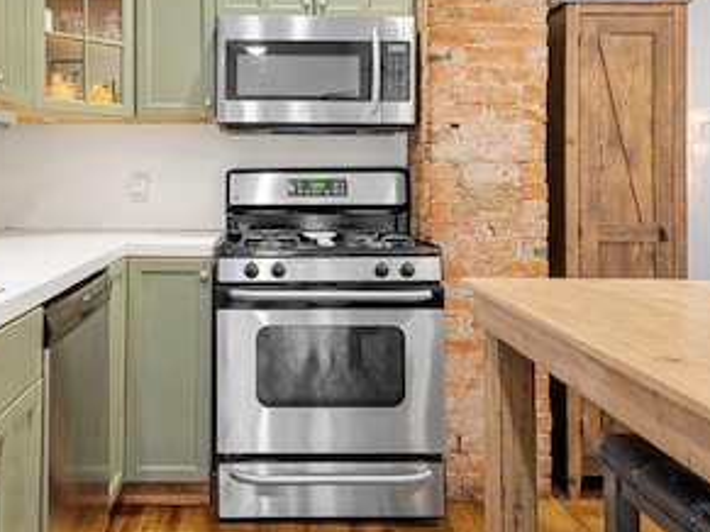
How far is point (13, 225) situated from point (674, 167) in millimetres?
2697

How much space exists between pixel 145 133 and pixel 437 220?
1341mm

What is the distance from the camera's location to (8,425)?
1365 mm

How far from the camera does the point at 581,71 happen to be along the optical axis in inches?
105

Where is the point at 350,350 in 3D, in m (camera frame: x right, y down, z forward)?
(-0.03, 0.28, 2.49)

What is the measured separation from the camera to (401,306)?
2.49 metres

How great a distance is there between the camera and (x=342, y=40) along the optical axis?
8.59 ft

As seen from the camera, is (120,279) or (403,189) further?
(403,189)

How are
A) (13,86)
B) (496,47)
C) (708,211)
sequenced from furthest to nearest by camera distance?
(708,211) > (496,47) > (13,86)

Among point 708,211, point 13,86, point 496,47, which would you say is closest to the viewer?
point 13,86

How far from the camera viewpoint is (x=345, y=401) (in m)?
2.50

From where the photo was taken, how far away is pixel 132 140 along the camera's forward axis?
3013mm

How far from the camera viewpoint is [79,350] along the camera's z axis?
1840mm

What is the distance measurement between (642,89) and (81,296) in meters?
2.12

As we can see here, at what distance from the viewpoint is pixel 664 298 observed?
150 cm

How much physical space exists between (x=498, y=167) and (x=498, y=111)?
212 millimetres

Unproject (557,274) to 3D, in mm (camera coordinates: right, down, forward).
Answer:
(781, 17, 2909)

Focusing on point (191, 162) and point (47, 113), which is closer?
point (47, 113)

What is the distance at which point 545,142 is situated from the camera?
2.76 m

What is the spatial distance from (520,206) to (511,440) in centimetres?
126

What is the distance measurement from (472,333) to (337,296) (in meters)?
0.60

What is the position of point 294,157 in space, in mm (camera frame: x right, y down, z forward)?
(-278, -488, 3086)

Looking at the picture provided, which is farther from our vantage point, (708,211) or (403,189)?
(708,211)
